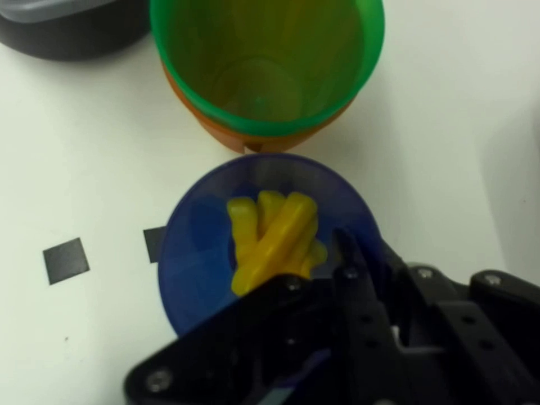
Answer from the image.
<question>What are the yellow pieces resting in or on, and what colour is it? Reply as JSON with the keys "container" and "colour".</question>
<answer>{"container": "round dish", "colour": "blue"}</answer>
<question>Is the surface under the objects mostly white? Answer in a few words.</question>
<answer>Yes, it's mostly white.</answer>
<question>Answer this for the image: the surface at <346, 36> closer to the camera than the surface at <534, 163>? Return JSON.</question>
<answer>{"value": true}</answer>
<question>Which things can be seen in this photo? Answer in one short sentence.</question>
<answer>There is a green cup stacked with an orange one, a blue round dish holding yellow pieces, a dark container at the corner, black squares on a white surface, and a black gripper.</answer>
